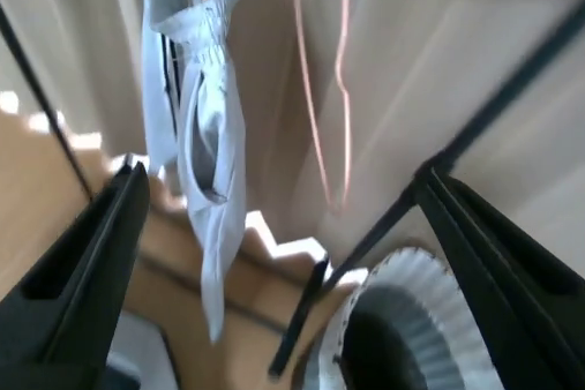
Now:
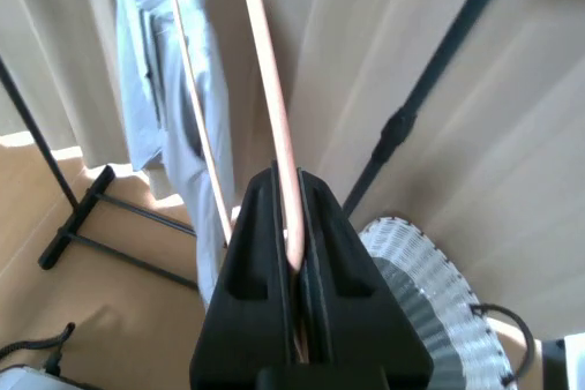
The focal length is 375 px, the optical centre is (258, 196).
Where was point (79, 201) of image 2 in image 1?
[94, 194]
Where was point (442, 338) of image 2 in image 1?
[455, 380]
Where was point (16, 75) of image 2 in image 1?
[40, 67]
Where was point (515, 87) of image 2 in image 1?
[571, 134]
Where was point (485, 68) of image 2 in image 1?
[539, 112]
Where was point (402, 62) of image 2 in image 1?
[445, 95]
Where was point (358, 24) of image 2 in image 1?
[401, 51]
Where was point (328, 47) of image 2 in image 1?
[365, 71]
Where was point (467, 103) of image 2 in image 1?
[513, 145]
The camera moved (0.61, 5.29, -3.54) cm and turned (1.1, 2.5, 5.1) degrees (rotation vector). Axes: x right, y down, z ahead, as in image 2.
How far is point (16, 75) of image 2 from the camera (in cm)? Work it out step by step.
Same point in image 1: (40, 67)
Lens distortion: small
With the camera's turn undone = (40, 67) rotated by (-1.1, -2.5, -5.1) degrees = (8, 93)
Shift in y = 93 − 75 = 18 px
Pixels from centre = 93 − 196 = -103 px
Depth = (focal length × move down − pixels from centre × move ahead) / shift = (375 × 5.29 − (-103) × (-3.54)) / 18 = (1983.75 − 364.62) / 18 = 1619.13 / 18 = 90.0 cm
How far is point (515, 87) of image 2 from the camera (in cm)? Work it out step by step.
Same point in image 1: (571, 134)
Lens distortion: small
With the camera's turn undone = (571, 134) rotated by (-1.1, -2.5, -5.1) degrees = (537, 118)
Shift in y = 118 − 87 = 31 px
Pixels from centre = 118 − 196 = -78 px
Depth = (focal length × move down − pixels from centre × move ahead) / shift = (375 × 5.29 − (-78) × (-3.54)) / 31 = (1983.75 − 276.12) / 31 = 1707.63 / 31 = 55.1 cm
